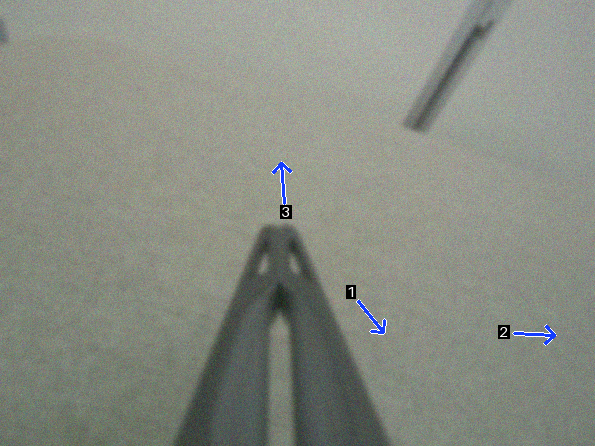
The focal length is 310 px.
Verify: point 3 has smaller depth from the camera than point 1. nope
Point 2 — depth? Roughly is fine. 20 centimeters
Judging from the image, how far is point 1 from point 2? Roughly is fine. 13 centimeters
